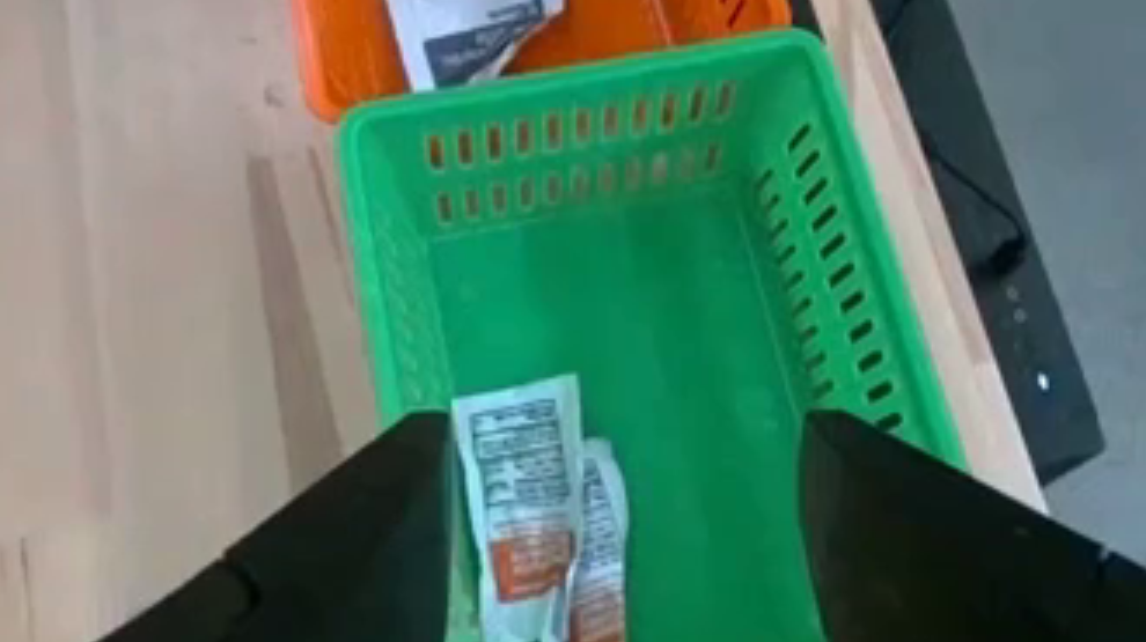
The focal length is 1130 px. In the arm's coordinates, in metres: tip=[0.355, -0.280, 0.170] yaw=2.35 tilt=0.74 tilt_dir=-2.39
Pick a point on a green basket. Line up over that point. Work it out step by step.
Green basket: pixel (862, 296)
Where the gripper would land: (564, 604)
Offset right in the picture: about 0.066 m
Offset up in the picture: about 0.064 m
Picture right, in the arm's axes = (cos(yaw), sin(yaw)) = (cos(2.35), sin(2.35)) = (-0.703, 0.711)
Picture up, in the arm's axes = (-sin(yaw), cos(yaw)) = (-0.711, -0.703)
Move = offset right * picture right + offset up * picture up = 0.066 * (-0.703, 0.711) + 0.064 * (-0.711, -0.703) = (-0.092, 0.002) m
New position = tip + move = (0.355, -0.280) + (-0.092, 0.002) = (0.263, -0.278) m
Distance to move = sqrt((-0.092)^2 + 0.002^2) = 0.092 m
Lined up to begin with (within 0.02 m)? 0.092 >= 0.02, so no
